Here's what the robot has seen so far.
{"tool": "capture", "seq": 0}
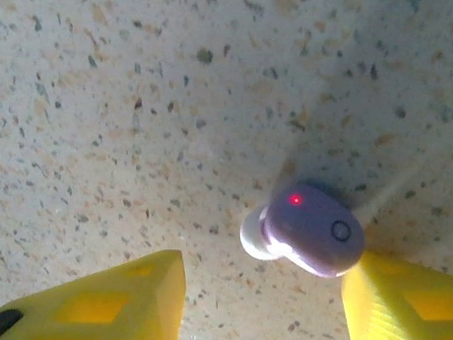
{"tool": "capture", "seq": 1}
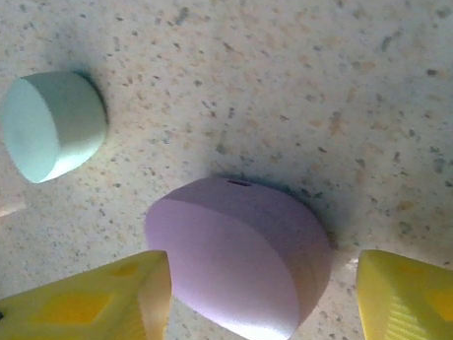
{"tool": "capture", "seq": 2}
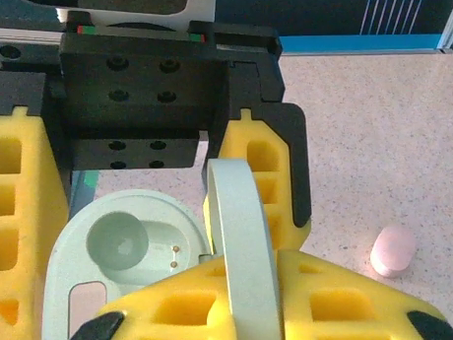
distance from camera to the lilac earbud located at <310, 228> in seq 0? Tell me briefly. 3.1 inches or so.
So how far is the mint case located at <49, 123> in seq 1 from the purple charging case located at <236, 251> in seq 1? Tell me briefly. Estimated: 3.7 inches.
